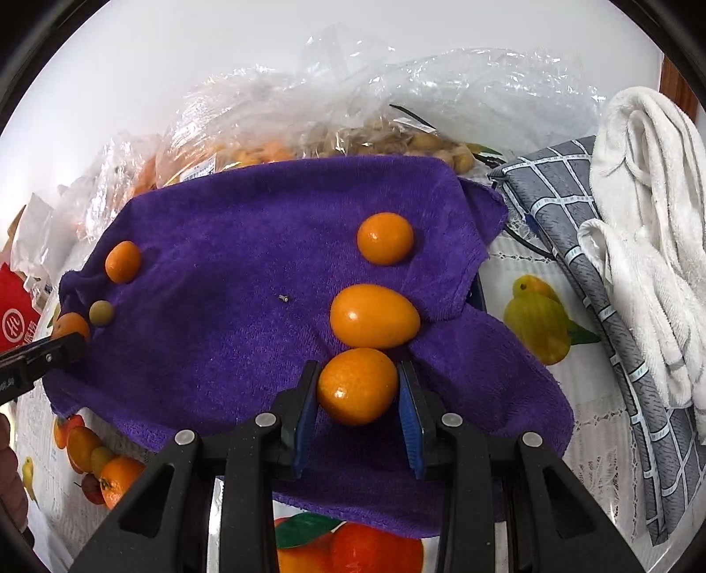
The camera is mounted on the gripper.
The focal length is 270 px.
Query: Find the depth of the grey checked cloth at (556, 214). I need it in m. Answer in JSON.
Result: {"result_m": 0.143}
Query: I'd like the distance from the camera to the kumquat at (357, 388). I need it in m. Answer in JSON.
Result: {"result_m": 0.097}
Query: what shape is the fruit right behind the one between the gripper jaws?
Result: Oval, like an egg
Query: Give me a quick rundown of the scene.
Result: A black gripper with blue inner pads is around an orange fruit on a purple towel, with more fruit spread over the towel. Clear plastic bags with fruit inside sit behind it, and a white cloth lies over a dark grey one on the right. The tablecloth underneath is printed with fruit, and another black gripper reaches in from the left.
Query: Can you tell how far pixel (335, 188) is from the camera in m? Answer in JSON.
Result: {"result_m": 0.196}
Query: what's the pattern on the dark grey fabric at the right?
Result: It has a checked pattern of pale lines crossing on dark grey.
